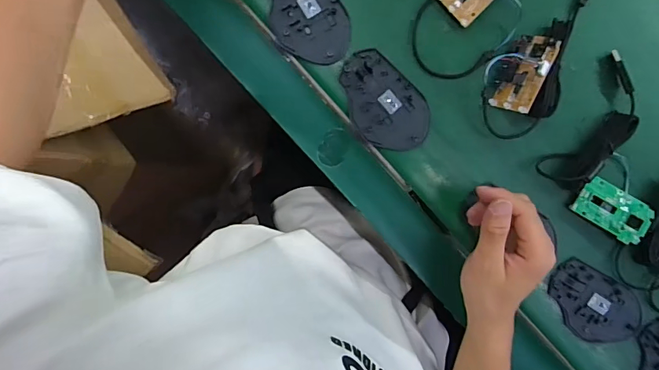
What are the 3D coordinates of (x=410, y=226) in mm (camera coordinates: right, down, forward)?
(89, 45, 446)

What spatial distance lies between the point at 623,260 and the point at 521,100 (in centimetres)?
20.6

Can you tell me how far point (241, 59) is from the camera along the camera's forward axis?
0.458 meters

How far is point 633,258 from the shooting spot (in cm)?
41.9

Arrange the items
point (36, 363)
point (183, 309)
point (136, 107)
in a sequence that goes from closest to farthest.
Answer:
point (36, 363) → point (183, 309) → point (136, 107)

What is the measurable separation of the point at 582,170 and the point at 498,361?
0.694 feet

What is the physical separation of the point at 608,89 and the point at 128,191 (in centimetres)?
98.9

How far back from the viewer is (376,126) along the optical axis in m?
0.445

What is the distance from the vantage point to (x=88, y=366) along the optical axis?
0.631ft

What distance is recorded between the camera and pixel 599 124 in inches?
16.70

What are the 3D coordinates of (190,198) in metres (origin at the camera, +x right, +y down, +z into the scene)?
(-0.364, 0.039, 1.185)

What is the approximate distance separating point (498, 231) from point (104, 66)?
0.439 metres

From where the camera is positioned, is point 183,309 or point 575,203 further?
point 575,203

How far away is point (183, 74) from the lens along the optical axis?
1069 mm

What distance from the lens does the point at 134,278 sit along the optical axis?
37.2 cm

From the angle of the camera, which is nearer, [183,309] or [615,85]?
[183,309]

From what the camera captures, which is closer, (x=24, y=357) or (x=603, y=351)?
(x=24, y=357)

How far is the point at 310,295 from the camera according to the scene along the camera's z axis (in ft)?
1.355

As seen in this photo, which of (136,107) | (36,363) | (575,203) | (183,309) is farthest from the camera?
(136,107)

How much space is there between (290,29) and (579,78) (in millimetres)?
303

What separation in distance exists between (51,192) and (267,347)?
7.62 inches

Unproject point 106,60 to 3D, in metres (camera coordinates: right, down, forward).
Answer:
(-0.234, -0.132, 0.494)

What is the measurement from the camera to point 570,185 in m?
0.423
